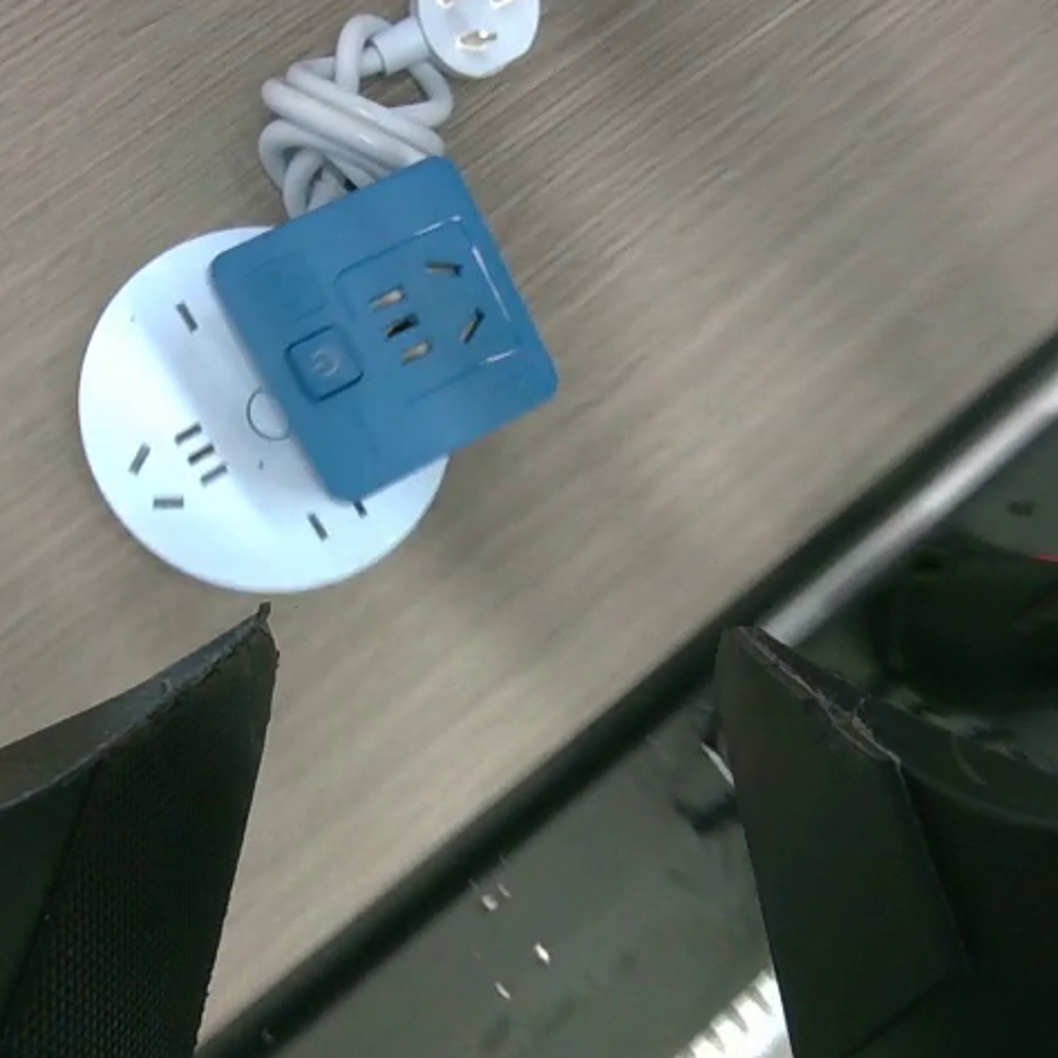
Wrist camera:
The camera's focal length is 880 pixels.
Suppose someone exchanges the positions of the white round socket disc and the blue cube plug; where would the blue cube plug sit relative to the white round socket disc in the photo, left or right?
left
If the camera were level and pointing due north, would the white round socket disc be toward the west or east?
west
